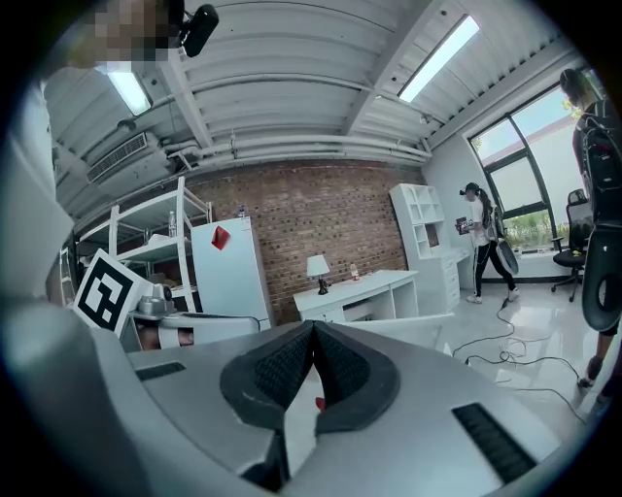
The additional distance from the camera to pixel (419,196), beyond pixel (230,232), is 0.94 m.
The depth of pixel (355,254) is 1.94 m.
The estimated depth of pixel (382,246) from the camera is 2.04 m.
